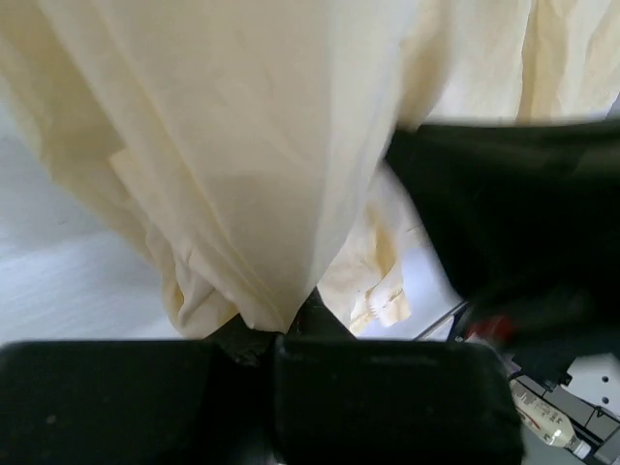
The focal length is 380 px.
**For this image, determine the depth of the spot at (308, 44). [m]**
0.132 metres

**How far from the camera would you say the spot at (136, 311) is (m)?**
0.169 metres

**the depth at the spot at (339, 58) (m)?**
0.142 metres

